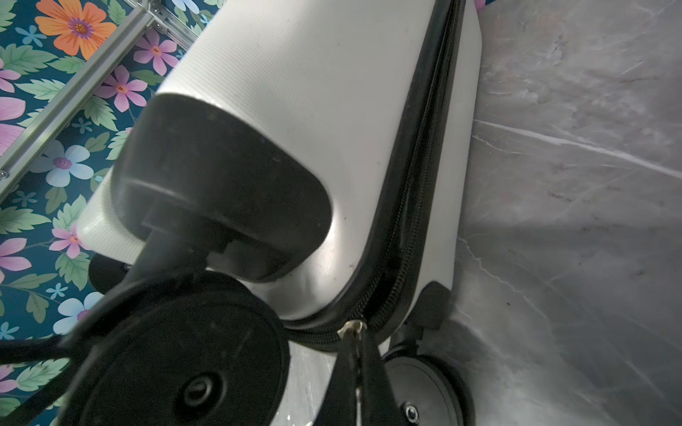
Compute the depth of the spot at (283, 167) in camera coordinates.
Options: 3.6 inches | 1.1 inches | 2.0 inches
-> 3.6 inches
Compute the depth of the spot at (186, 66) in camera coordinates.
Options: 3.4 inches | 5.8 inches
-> 3.4 inches
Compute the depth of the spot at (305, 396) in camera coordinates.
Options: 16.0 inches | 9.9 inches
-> 9.9 inches
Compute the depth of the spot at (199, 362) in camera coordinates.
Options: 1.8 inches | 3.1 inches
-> 3.1 inches
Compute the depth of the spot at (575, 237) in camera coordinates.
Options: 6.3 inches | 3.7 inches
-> 6.3 inches
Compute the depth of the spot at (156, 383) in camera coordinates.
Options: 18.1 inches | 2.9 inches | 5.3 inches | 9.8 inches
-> 2.9 inches
